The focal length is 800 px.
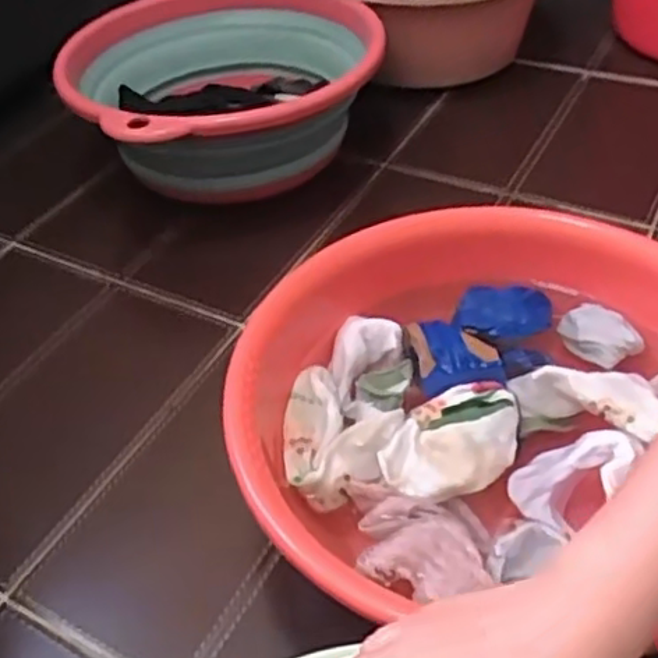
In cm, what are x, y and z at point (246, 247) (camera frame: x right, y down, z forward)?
(-9.1, -9.0, 87.1)

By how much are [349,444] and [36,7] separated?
2.399 ft

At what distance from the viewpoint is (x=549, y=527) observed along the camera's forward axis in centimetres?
49.6

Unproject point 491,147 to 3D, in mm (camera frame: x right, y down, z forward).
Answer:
(197, -221, 961)

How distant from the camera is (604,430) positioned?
0.543m

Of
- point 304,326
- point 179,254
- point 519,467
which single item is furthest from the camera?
point 179,254

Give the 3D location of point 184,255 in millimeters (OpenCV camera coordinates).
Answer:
(-153, -78, 842)

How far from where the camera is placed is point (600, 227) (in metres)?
0.606

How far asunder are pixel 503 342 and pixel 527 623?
1.020ft

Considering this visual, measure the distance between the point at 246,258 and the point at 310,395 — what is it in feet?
1.079

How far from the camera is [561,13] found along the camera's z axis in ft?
3.783

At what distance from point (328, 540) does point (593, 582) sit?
24.2 centimetres

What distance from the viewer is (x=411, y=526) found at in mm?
500

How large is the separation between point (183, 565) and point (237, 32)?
0.693 metres

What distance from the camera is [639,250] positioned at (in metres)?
0.596

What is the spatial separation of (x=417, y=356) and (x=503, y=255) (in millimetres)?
112

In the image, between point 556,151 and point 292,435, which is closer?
point 292,435

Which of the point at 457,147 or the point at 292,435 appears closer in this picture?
the point at 292,435

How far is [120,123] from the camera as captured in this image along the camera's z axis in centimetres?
74.4

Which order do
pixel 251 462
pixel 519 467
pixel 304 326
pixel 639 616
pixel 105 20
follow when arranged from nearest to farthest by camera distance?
pixel 639 616
pixel 251 462
pixel 519 467
pixel 304 326
pixel 105 20

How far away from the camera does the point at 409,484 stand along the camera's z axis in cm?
52.4

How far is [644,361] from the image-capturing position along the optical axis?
0.589m

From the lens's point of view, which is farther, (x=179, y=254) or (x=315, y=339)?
(x=179, y=254)
